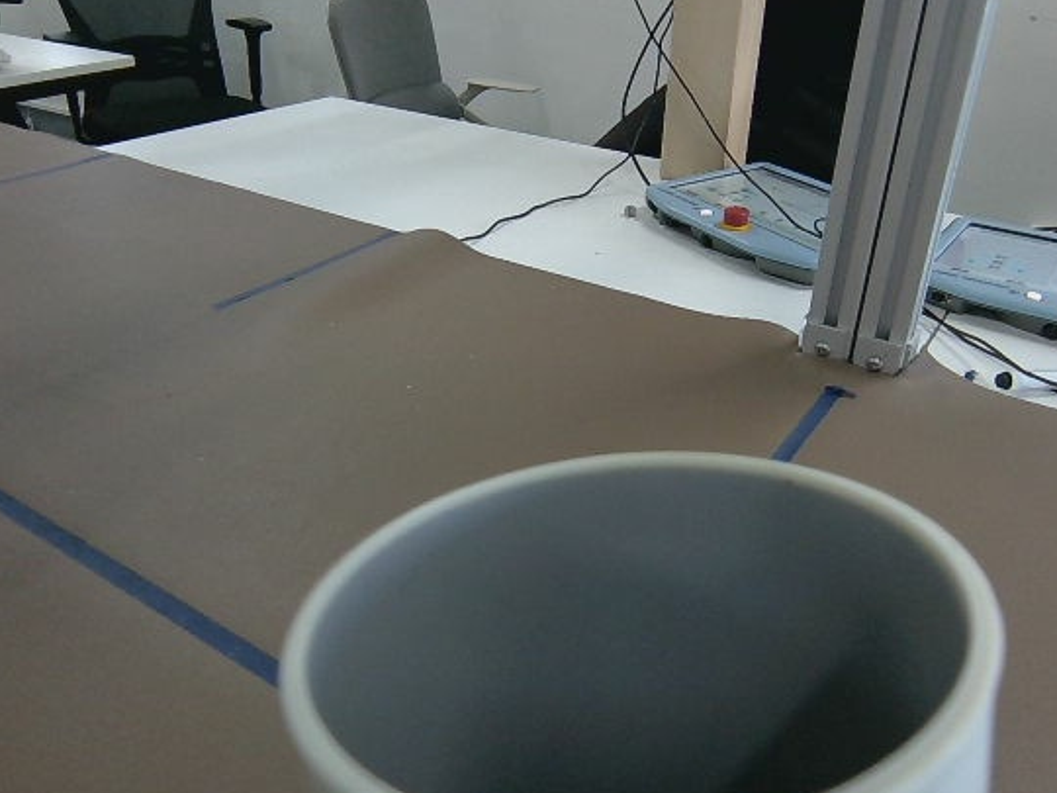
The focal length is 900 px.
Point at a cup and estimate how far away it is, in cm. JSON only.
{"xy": [641, 653], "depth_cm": 14.4}
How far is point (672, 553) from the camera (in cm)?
13.8
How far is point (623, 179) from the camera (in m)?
1.28
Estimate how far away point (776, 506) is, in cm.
13.0
